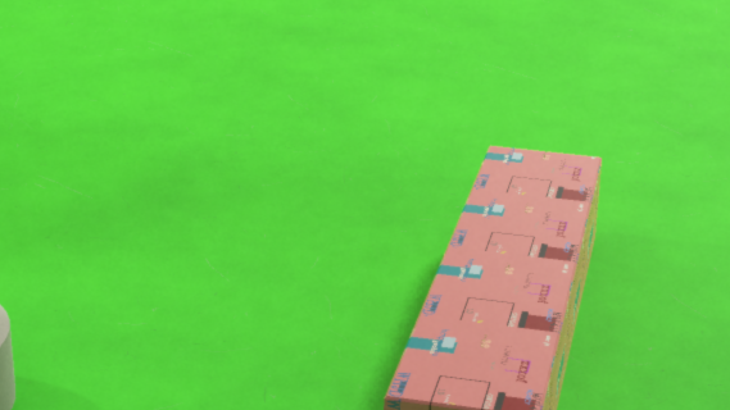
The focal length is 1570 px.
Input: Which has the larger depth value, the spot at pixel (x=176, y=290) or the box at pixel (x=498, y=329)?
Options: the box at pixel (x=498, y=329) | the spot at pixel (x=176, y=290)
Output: the spot at pixel (x=176, y=290)
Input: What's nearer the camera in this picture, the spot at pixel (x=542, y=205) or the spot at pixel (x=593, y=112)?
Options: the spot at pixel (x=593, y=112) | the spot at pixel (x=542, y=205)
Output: the spot at pixel (x=542, y=205)
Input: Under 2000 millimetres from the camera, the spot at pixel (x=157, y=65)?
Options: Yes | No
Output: Yes
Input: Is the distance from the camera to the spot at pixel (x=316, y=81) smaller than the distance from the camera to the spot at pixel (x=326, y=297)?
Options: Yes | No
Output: No
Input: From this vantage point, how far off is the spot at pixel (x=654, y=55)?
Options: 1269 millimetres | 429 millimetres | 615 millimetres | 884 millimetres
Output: 884 millimetres
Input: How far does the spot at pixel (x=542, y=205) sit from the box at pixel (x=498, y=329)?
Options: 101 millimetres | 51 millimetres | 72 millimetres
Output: 101 millimetres
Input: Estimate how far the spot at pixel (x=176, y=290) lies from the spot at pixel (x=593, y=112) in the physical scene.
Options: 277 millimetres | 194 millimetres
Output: 277 millimetres
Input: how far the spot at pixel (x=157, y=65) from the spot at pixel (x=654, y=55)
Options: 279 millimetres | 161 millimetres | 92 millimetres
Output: 279 millimetres
